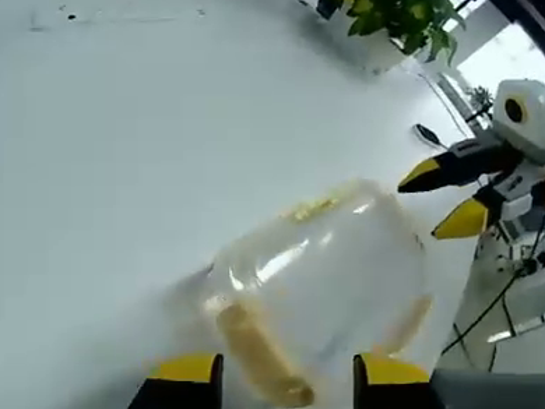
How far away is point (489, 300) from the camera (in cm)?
226.9

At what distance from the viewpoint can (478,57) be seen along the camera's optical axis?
3927 millimetres

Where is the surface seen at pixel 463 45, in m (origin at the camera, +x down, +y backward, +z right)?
(-3.009, -4.025, 3.435)

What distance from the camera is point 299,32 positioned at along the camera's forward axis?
0.562 m

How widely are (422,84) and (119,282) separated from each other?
4.408 feet

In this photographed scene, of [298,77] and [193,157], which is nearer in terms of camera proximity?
[193,157]

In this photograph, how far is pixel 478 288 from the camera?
2223 mm

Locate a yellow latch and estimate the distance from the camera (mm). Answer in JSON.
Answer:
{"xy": [262, 355], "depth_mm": 123}

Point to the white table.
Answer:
(30, 180)

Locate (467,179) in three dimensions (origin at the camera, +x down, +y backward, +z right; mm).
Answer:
(-28, -254, 198)

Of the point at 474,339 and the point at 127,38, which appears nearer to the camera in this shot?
the point at 127,38

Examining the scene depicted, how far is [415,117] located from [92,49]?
74.7 cm

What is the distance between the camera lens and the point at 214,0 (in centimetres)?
44.1

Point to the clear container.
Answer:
(320, 292)

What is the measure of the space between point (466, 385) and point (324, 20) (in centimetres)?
91.2

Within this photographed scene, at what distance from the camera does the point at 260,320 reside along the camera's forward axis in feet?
0.409

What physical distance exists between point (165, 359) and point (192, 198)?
0.401 ft

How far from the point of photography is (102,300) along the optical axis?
15.5cm

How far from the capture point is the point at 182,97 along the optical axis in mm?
278

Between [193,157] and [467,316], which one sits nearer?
[193,157]
